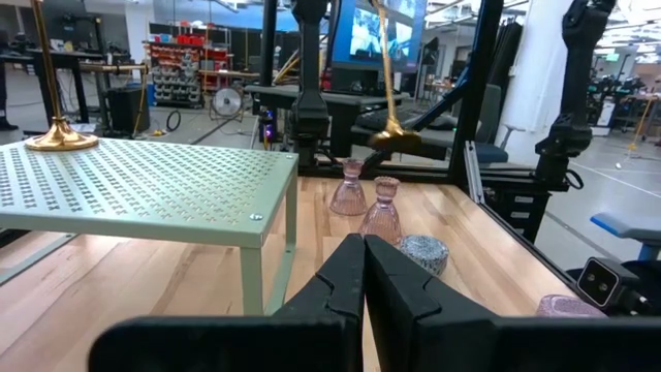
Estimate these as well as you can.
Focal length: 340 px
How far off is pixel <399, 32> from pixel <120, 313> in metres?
1.24

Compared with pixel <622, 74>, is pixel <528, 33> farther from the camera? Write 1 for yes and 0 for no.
0

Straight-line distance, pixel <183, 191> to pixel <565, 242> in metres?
2.18

